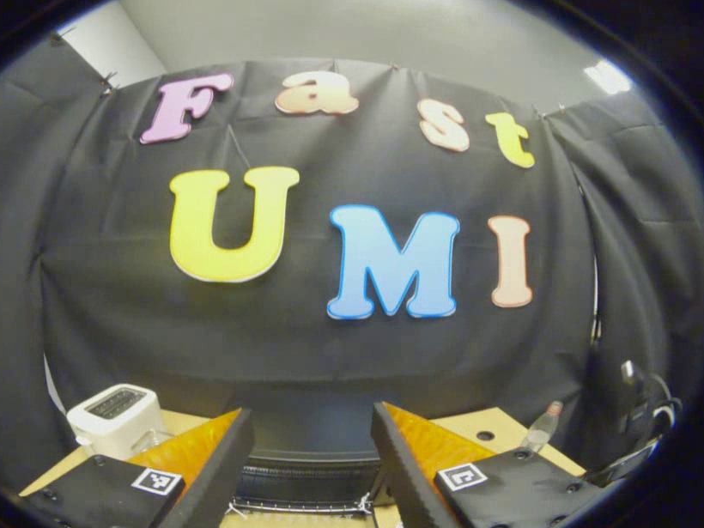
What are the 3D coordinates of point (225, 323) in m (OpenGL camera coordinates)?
(-0.308, -0.163, -0.606)

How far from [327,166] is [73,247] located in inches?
32.36

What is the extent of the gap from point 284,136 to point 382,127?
29.4 centimetres

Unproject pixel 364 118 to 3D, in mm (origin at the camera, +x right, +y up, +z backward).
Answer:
(57, 506, -737)

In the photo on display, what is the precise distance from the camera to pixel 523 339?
0.765 meters

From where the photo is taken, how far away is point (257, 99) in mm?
700

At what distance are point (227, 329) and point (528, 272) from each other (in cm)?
92.9

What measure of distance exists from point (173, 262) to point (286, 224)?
1.024 feet

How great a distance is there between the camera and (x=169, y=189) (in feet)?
2.034

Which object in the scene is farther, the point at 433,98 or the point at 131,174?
the point at 433,98

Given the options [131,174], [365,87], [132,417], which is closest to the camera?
[132,417]

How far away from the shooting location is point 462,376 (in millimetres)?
722

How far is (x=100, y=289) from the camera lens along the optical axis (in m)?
0.526

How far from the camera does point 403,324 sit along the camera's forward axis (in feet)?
2.264

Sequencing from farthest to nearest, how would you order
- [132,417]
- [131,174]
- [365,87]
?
[365,87]
[131,174]
[132,417]

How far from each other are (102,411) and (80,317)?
42.1 cm

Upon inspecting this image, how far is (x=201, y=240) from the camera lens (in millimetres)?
615

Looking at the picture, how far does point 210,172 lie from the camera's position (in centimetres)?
65.2

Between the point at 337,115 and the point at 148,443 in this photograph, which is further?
the point at 337,115

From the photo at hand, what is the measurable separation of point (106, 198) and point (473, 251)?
3.656 feet

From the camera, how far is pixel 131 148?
60.5 centimetres

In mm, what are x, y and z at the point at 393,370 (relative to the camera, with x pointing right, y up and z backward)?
(121, -319, -682)

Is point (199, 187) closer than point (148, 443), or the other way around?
point (148, 443)
